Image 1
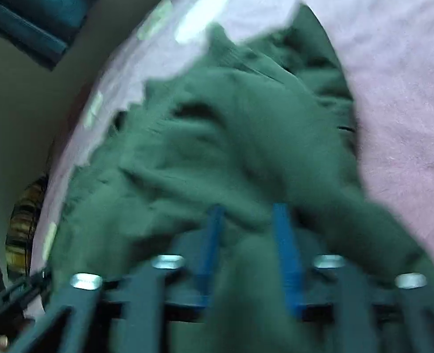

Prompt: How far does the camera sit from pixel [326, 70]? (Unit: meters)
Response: approximately 0.139 m

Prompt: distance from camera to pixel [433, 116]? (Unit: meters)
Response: approximately 0.093 m

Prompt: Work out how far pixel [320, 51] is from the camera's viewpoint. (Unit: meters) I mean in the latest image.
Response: approximately 0.141 m

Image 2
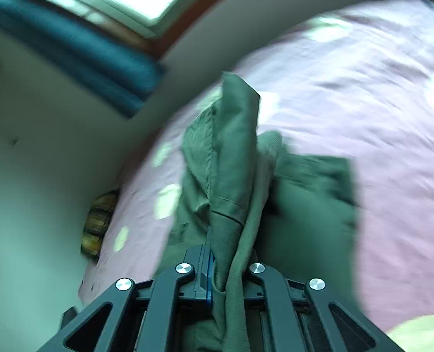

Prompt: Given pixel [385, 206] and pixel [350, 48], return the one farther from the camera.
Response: pixel [350, 48]

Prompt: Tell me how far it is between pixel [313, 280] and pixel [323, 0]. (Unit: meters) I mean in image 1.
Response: approximately 0.205 m

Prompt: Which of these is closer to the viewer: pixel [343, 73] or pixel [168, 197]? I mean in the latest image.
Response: pixel [343, 73]

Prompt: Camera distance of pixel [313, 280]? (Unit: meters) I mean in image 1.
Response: approximately 0.072 m

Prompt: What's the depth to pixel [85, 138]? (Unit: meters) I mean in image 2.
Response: approximately 1.136 m

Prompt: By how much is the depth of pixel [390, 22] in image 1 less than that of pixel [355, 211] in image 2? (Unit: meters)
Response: 0.025 m

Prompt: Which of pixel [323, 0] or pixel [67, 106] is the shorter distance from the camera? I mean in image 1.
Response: pixel [323, 0]

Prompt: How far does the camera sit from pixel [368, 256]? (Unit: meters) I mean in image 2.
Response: approximately 0.120 m

